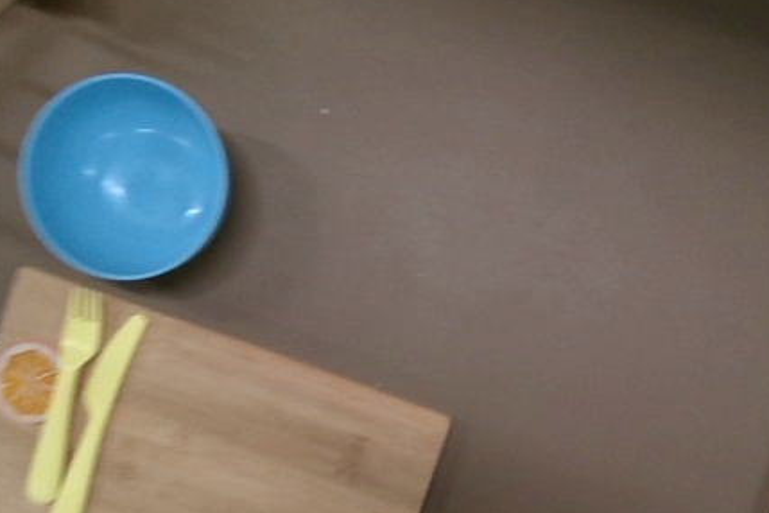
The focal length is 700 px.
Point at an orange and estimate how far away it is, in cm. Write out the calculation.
Location: (22, 388)
Edges: (11, 417), (32, 343)
Span in pixels = √((32 − 11)² + (417 − 343)²) = 77 px
Real span ≈ 5.6 cm
Depth = focal length × real span / span in pixels = 700 × 5.6 / 77 = 50.9 cm
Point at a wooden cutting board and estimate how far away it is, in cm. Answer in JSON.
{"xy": [260, 486], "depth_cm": 50.1}
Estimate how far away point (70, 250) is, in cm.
46.3
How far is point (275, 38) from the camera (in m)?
0.502
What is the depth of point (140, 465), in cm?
50.1
